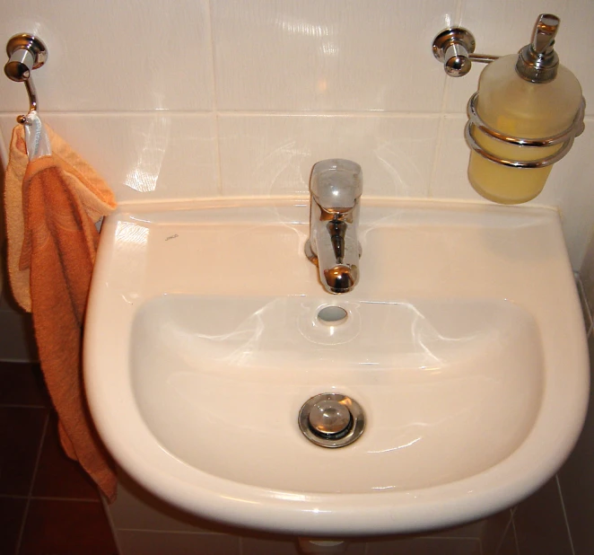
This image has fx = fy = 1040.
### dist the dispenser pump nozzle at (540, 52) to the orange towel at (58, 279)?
about 51.1 cm

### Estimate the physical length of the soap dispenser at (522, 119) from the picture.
about 16.4 cm

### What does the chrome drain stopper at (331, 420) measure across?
about 6.2 cm

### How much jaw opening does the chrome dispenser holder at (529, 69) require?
about 11.9 cm

